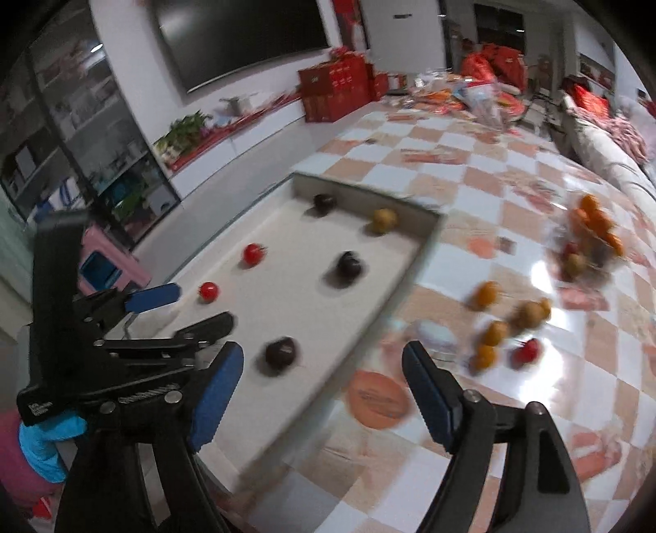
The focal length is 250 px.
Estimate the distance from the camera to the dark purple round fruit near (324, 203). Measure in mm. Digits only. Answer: 286
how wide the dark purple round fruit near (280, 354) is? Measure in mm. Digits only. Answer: 25
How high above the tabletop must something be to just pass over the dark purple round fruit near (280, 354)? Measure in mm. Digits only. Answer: 29
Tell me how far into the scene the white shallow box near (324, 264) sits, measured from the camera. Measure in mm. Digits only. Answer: 249
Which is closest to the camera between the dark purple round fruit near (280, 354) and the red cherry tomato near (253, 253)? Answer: dark purple round fruit
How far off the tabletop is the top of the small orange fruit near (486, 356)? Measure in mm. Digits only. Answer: 16
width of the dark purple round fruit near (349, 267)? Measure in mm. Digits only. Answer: 23
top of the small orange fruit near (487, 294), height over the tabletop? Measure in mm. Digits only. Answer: 20
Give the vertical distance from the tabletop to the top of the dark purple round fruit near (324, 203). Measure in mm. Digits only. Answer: 22
